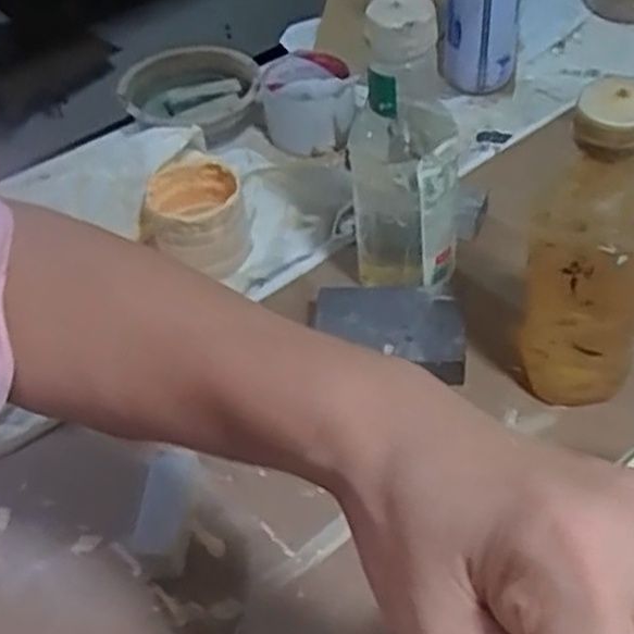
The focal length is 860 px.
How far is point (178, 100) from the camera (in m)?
0.784
